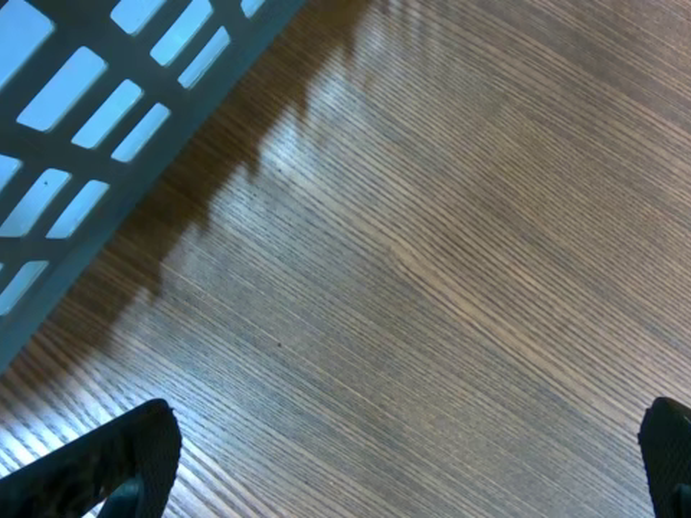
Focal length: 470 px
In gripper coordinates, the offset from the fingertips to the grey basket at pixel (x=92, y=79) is 9.3 cm to the left, 6.0 cm up and 7.3 cm forward.
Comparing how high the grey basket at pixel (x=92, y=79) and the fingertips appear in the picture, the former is higher.
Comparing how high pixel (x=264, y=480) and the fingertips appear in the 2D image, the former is lower.
